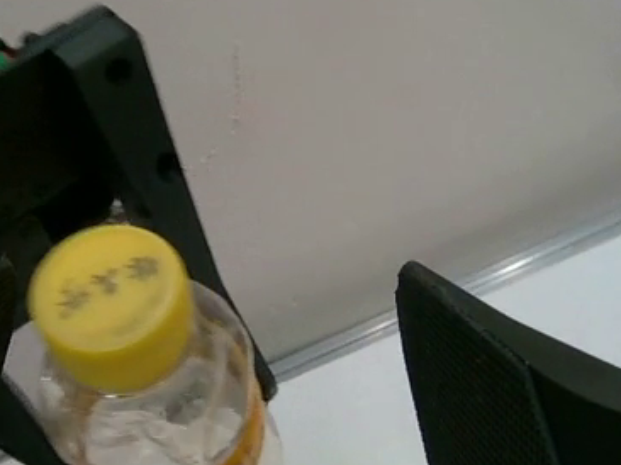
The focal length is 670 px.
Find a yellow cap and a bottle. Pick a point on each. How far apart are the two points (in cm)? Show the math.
Yellow cap: pixel (111, 292), depth ≈ 13.5 cm
Bottle: pixel (153, 411), depth ≈ 14.5 cm
Offset across the image ≈ 2.8 cm
Depth offset = 14.5 − 13.5 = 1.0 cm
Distance = √(offset across the image² + depth offset²) = √(2.8² + 1.0²) = 3.0 cm
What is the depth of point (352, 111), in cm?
65.8
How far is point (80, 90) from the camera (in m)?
0.175
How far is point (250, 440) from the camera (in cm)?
16.0
